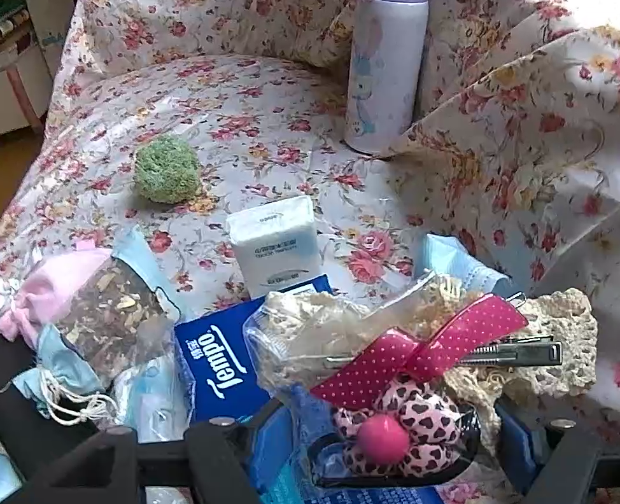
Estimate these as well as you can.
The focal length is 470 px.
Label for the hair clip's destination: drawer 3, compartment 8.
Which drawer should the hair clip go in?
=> Drawer 3
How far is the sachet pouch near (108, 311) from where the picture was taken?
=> 27.2 cm.
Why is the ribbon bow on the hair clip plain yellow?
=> The bow isn't plain yellow; it is deep pink with small white dots.
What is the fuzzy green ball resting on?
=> The green ball is resting on the flower-patterned fabric.
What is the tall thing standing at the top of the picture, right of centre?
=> A pale bottle
